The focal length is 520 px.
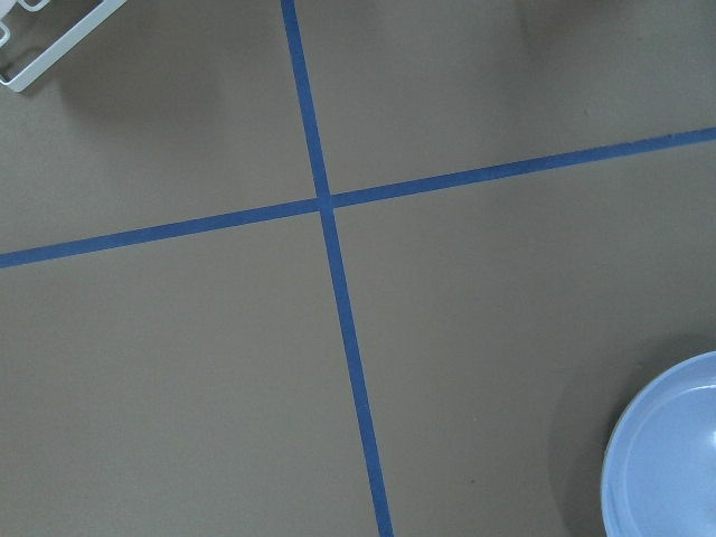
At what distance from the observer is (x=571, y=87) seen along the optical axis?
38.8 cm

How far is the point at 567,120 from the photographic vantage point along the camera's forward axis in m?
0.387

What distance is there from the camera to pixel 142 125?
1.224 feet

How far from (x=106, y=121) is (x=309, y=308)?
197 millimetres

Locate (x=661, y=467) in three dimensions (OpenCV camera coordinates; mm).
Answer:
(220, 142, 376)

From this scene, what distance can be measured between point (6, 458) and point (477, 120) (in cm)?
41.0

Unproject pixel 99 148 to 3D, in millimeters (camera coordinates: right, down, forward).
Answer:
(-185, -88, 371)

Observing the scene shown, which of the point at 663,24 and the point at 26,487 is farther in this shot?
the point at 663,24

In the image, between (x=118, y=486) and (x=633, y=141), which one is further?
(x=633, y=141)

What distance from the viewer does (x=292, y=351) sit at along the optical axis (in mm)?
370

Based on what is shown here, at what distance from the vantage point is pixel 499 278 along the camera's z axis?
37.9cm

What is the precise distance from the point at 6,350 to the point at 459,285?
322 millimetres

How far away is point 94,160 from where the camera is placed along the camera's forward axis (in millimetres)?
370

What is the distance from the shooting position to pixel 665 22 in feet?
1.294

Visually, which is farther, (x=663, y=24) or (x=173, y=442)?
(x=663, y=24)

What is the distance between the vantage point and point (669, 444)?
1.236 feet

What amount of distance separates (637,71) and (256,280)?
1.064 feet

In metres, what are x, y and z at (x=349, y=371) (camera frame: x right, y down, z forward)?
(-0.006, 0.072, 0.371)

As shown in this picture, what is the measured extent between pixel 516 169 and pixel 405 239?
98 millimetres

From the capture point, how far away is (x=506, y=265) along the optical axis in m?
0.380

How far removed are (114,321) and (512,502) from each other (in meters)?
0.311
